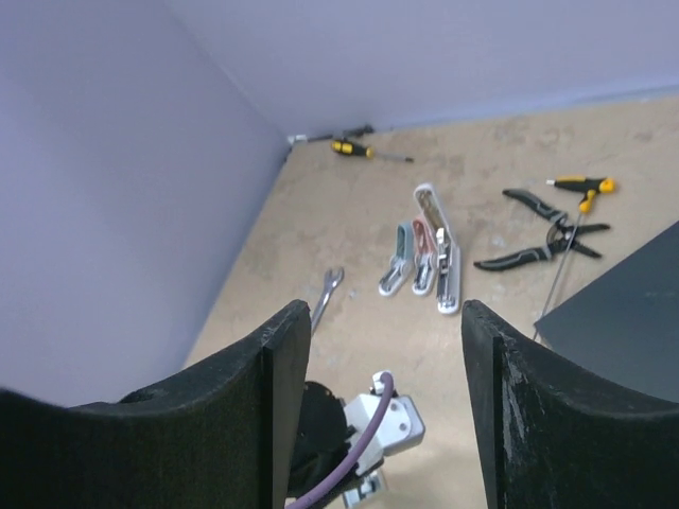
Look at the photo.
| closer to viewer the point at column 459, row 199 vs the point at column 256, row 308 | the point at column 459, row 199 |
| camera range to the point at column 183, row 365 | 91.5 cm |
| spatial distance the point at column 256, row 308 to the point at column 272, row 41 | 47.7 cm |
